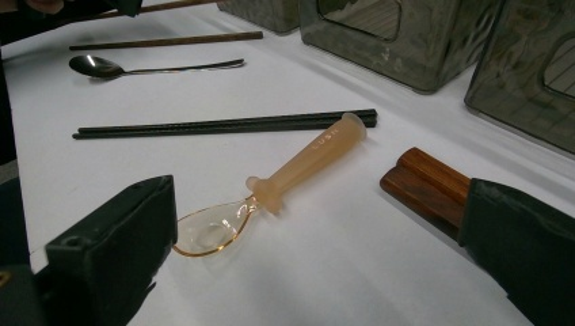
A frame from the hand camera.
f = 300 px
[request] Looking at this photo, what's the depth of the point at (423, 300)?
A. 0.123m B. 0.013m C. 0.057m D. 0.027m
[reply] A
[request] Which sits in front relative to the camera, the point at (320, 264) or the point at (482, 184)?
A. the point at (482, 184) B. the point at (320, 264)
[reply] A
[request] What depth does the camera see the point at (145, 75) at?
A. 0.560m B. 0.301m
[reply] B
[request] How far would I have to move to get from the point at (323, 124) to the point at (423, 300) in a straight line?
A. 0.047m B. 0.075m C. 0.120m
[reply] C
